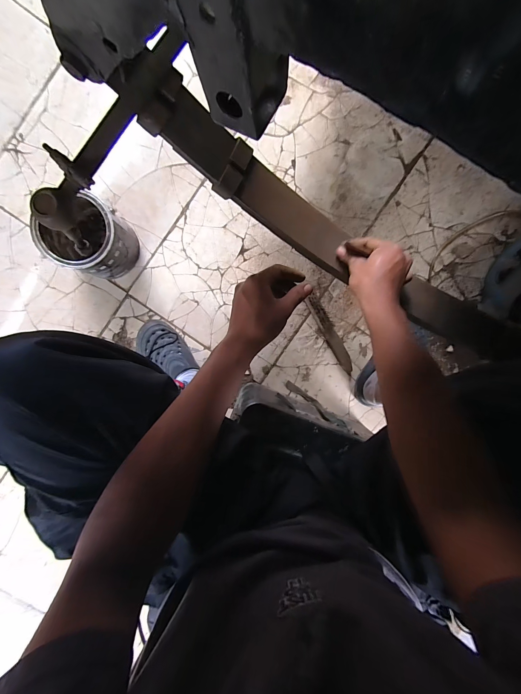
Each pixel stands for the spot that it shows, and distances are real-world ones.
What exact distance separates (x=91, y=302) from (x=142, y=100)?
1.585 ft

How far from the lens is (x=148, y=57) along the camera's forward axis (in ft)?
0.981

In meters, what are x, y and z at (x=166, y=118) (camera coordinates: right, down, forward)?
(-0.111, -0.271, 0.340)

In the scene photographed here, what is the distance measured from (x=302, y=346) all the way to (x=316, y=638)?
0.592 m

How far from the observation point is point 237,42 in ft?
0.604

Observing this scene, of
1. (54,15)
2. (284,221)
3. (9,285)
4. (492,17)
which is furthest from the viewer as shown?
(9,285)

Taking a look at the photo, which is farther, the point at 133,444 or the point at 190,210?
the point at 190,210

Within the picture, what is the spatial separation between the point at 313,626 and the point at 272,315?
0.918ft

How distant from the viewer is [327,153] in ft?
2.350

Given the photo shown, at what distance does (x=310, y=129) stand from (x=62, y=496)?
869mm

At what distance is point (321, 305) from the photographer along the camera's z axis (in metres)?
0.731

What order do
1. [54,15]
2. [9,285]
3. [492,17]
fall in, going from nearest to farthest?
[492,17] < [54,15] < [9,285]

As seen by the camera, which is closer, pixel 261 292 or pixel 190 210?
pixel 261 292

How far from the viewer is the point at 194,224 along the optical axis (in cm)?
71.2

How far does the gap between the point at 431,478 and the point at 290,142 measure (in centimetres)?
76.8

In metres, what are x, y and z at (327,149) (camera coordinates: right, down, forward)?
(0.166, -0.494, 0.717)

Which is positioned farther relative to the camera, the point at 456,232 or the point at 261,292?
the point at 456,232

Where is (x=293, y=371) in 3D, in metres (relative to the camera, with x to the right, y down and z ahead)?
(0.085, 0.064, 0.753)

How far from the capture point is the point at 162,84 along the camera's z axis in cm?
31.9

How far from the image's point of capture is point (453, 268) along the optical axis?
76.1 cm

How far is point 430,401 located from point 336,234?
0.956ft

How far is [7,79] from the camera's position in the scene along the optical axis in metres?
0.651

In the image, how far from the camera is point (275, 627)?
0.686 feet
